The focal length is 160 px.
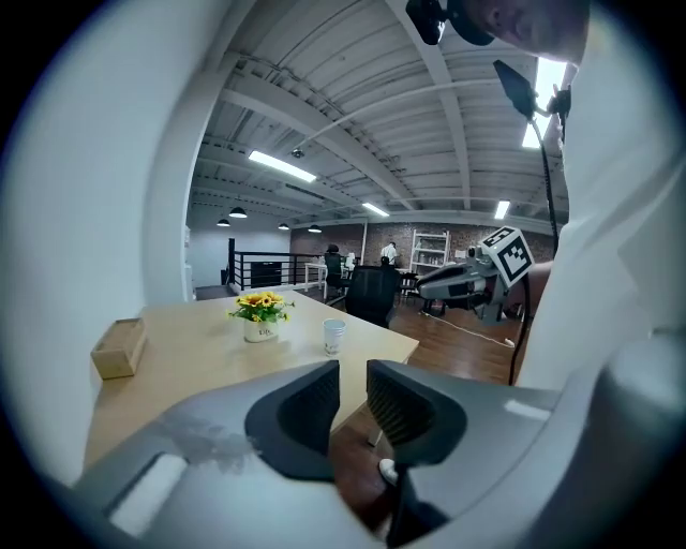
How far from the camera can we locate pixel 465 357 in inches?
62.55

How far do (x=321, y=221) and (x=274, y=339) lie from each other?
16.904 ft

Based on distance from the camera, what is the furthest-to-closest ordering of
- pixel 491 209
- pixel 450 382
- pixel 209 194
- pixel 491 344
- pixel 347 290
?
pixel 209 194 → pixel 491 209 → pixel 491 344 → pixel 347 290 → pixel 450 382

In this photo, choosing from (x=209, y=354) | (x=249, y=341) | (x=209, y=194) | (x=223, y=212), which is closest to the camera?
(x=209, y=354)

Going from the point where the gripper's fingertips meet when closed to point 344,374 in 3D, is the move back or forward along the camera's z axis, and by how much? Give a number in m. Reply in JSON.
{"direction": "forward", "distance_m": 0.302}

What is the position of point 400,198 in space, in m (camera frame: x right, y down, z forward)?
(1.206, -1.765, 3.315)

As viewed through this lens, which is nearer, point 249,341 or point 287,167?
point 249,341

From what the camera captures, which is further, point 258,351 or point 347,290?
point 347,290

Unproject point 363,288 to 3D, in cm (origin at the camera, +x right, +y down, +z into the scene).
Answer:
(17.0, 11.0, 155.4)

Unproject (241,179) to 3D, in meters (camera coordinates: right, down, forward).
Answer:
(-2.649, -2.491, 3.319)

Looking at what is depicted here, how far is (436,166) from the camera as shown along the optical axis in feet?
7.34

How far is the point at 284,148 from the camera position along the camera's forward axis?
2217 millimetres

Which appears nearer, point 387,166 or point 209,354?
point 209,354

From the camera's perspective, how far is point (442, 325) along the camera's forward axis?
8.204ft

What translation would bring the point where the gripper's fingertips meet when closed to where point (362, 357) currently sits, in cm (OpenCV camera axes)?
(4.6, 21.0, 39.0)

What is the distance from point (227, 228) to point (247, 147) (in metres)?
3.41

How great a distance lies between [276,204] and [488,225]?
19.280 feet

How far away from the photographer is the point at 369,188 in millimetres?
3492

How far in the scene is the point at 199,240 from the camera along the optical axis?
3.98 meters

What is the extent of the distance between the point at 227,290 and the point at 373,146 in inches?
182.14

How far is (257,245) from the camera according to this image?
526.5 cm

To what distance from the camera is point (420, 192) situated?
130.92 inches

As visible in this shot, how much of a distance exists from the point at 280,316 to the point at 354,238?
4.76 m

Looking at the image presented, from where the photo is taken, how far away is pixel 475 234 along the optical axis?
3462 mm

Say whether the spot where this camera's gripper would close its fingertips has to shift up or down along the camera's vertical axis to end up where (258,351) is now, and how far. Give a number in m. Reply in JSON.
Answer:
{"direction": "down", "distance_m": 0.183}

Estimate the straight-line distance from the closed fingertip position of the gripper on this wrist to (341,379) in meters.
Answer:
0.36

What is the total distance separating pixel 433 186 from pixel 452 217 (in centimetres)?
133.8
